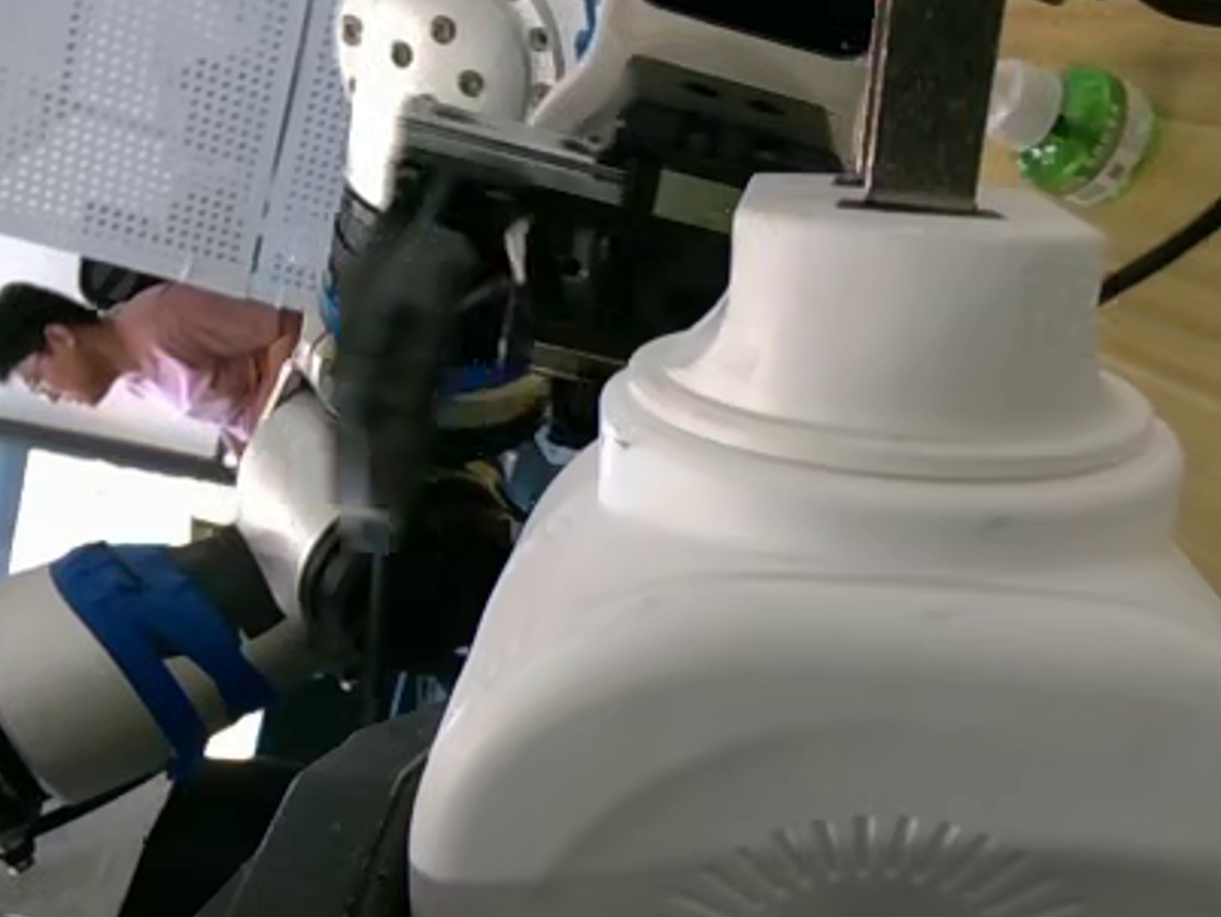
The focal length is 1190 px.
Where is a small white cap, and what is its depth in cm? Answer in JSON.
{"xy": [1028, 92], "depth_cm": 38.6}
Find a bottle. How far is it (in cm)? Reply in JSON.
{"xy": [888, 842], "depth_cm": 6.6}
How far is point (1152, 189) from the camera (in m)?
0.41
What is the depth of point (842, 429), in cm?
6.6
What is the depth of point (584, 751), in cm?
6.3
